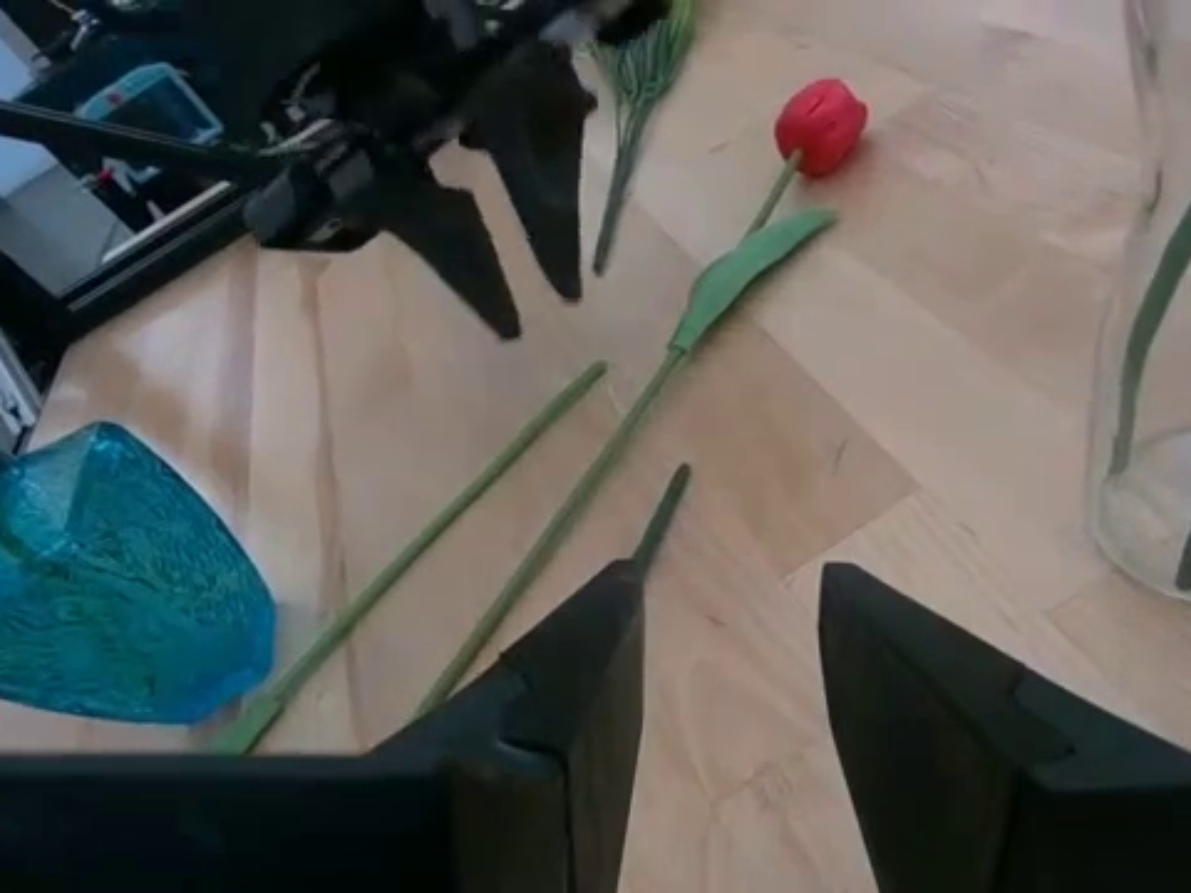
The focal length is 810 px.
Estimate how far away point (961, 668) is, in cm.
7.4
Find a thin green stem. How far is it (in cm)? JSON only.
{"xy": [589, 484], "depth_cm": 28.6}
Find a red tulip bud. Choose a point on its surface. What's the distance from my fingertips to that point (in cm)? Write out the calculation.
Where the fingertips would meet: at (736, 589), depth ≈ 10.9 cm
Red tulip bud: at (820, 125), depth ≈ 34.0 cm
Ahead = object depth - fingertip depth = 34.0 - 10.9 = 23.1 cm
Right of the fingertips ≈ 5.8 cm
Down from the fingertips ≈ -15.8 cm
Total distance = sqrt(ahead^2 + right^2 + down^2) = sqrt(23.1^2 + 5.8^2 + (-15.8)^2) = 28.6 cm
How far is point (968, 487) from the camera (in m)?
0.225
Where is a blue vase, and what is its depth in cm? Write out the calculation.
Position in the image: (88, 608)
Edges: (44, 707), (87, 427)
Span in the image = sqrt((87 - 44)^2 + (707 - 427)^2) = 283 px
Physical span ≈ 8.8 cm
Depth = focal length * physical span / span in the image = 810 * 8.8 / 283 = 25.2 cm
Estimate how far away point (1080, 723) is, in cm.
6.4
